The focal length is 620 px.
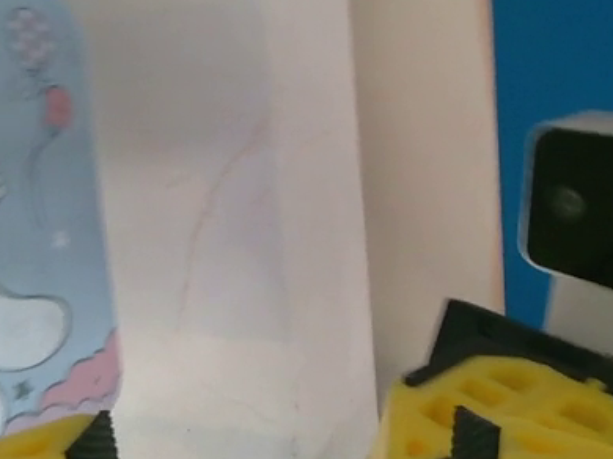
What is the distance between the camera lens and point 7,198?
0.155 metres

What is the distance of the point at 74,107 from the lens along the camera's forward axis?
0.576 ft

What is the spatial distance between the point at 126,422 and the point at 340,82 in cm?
38.1

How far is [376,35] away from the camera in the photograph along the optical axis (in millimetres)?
644

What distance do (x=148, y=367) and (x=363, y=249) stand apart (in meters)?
0.340

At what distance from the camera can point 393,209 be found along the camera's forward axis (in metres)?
0.667

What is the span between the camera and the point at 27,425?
0.162 meters

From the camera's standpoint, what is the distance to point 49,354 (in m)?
0.168

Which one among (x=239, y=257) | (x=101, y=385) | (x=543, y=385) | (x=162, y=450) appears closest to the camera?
(x=543, y=385)

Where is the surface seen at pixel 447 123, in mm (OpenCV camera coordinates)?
(142, -108, 632)

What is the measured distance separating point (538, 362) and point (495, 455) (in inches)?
3.81

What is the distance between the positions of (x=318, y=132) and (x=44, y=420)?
396mm

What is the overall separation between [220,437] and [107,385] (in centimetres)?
21.2

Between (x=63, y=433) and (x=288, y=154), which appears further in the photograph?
(x=288, y=154)

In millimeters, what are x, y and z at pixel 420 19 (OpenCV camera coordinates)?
(115, -212, 626)

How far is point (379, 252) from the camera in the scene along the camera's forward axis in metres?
0.681

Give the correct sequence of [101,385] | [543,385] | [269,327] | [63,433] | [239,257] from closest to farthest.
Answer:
[63,433]
[543,385]
[101,385]
[239,257]
[269,327]

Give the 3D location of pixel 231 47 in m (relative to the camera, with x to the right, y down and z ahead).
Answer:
(-0.050, -0.120, 0.404)

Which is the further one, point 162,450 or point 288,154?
point 288,154

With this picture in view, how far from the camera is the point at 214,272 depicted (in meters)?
0.380

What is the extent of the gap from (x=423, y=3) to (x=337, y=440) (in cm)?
43.0

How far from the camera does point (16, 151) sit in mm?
157
